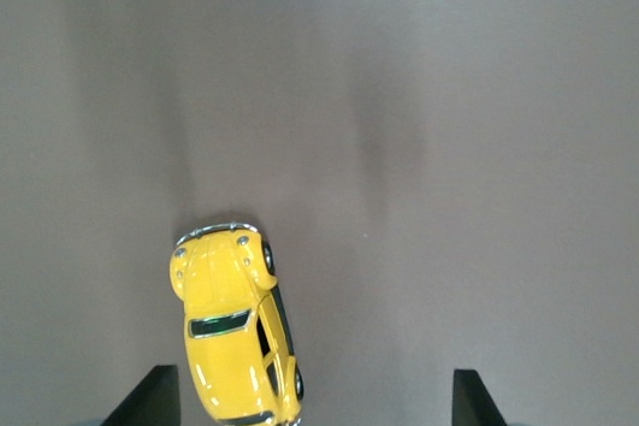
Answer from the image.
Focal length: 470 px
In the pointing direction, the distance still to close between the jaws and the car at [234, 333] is 0.043 m.
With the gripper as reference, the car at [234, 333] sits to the left.
